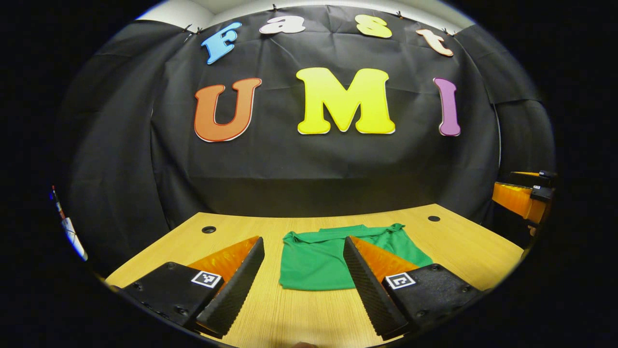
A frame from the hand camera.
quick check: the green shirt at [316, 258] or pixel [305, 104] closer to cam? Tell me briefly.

Closer: the green shirt at [316, 258]

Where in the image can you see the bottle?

I can't answer that: there isn't a bottle in the photo.

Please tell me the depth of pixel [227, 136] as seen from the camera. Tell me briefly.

18.9 inches from the camera.

